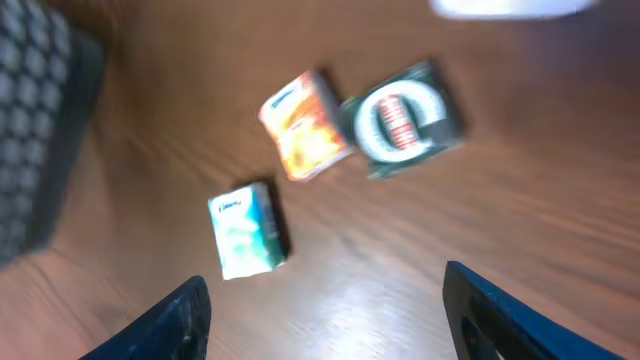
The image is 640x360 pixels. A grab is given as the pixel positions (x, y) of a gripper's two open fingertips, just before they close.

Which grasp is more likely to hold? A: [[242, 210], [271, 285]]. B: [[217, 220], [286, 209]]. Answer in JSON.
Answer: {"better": "B", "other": "finger_hits_object"}

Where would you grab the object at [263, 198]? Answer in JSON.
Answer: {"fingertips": [[250, 180], [271, 277]]}

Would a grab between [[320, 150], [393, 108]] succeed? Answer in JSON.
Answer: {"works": false, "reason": "too_narrow"}

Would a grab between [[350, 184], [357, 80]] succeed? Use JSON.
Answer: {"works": true}

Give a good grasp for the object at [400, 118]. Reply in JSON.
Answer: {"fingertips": [[354, 88], [355, 172]]}

